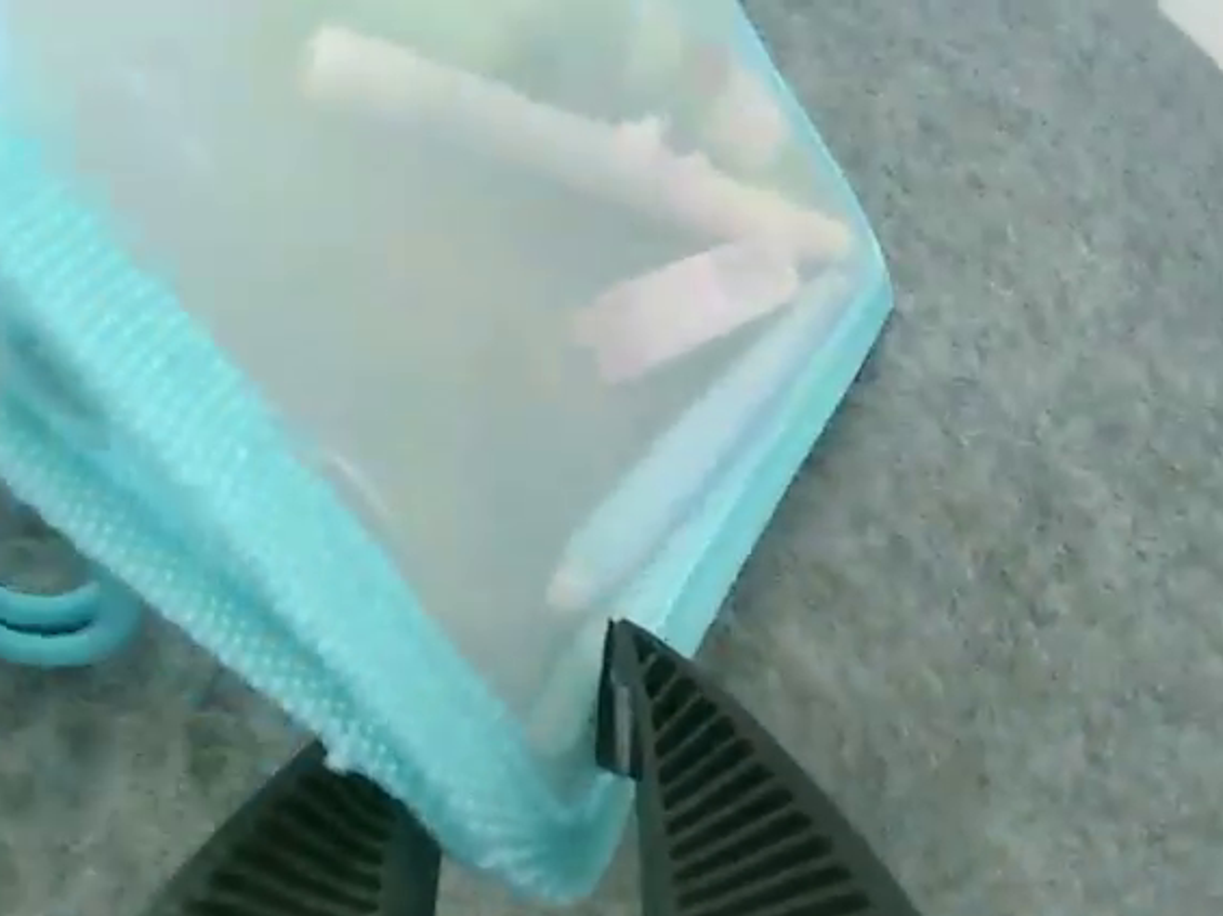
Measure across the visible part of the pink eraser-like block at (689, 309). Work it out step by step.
Physical size ≈ 1.9 cm
Edges: (668, 265), (705, 343)
Size in pixels = sqrt((705 - 668)^2 + (343 - 265)^2) = 86 px
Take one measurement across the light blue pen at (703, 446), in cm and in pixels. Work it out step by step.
Physical size ≈ 1.3 cm
Edges: (677, 423), (724, 464)
Size in pixels = sqrt((724 - 677)^2 + (464 - 423)^2) = 62 px
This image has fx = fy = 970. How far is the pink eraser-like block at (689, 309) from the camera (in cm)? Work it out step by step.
Depth = focal length * physical size / size in pixels = 970 * 1.9 / 86 = 21.4 cm
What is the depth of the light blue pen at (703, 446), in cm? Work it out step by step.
Depth = focal length * physical size / size in pixels = 970 * 1.3 / 62 = 20.3 cm
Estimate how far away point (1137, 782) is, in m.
0.229
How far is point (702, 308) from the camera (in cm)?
20.9
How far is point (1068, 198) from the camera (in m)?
0.278
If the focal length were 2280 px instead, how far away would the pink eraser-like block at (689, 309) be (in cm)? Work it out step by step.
Depth = focal length * physical size / size in pixels = 2280 * 1.9 / 86 = 50.4 cm
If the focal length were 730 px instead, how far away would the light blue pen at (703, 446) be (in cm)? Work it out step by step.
Depth = focal length * physical size / size in pixels = 730 * 1.3 / 62 = 15.3 cm
